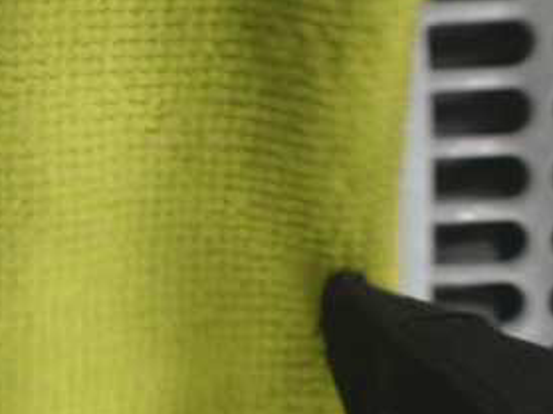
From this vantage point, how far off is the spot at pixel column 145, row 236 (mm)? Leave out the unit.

167

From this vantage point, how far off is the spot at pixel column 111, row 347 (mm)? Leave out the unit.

168

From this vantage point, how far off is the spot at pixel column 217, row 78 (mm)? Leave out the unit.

166

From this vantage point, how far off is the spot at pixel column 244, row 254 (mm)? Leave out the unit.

168

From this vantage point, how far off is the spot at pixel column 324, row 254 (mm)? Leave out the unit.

167

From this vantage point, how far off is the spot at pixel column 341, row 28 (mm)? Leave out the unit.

165

